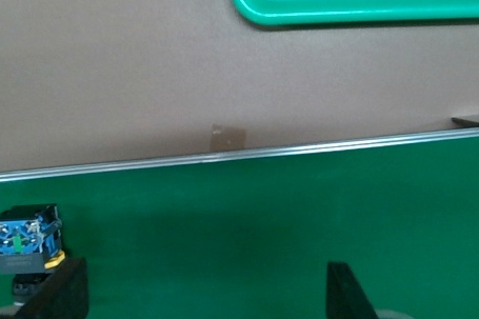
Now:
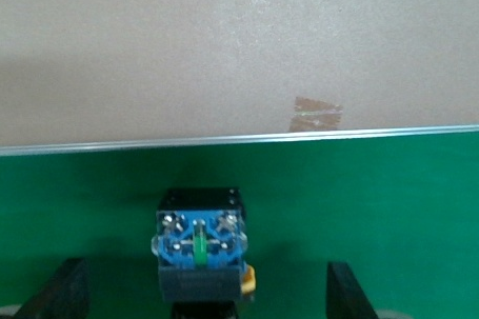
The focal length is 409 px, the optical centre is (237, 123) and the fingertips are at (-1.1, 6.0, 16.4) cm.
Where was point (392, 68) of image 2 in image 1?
[281, 101]
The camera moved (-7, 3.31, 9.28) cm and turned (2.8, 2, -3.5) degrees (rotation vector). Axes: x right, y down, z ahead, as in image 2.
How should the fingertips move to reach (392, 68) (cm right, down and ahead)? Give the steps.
Same point in image 1: (281, 101)
Lens distortion: small
With the camera's turn undone = (281, 101) rotated by (-2.8, -2, 3.5) degrees = (267, 123)
Disparity in x = 267 - 392 = -125 px
Pixels from centre = 267 - 237 = 30 px
Depth = (focal length * move right - pixels from centre * move ahead) / disparity = (409 * (-7) - 30 * 9.28) / (-125) = (-2863 - 278.4) / (-125) = -3141.4 / (-125) = 25.1 cm
Right of the camera = (x - centre x) * depth / focal length = (392 - 237) * 25.1 / 409 = 9.5 cm
Down from the camera = (y - centre y) * depth / focal length = (68 - 123) * 25.1 / 409 = -3.4 cm
Offset = (right, down, depth) - fingertips = (9.5, -3.4, 25.1) - (-1.1, 6.0, 16.4) = (10.6, -9.4, 8.7) cm
If I closed now, would that point be between the fingertips? no
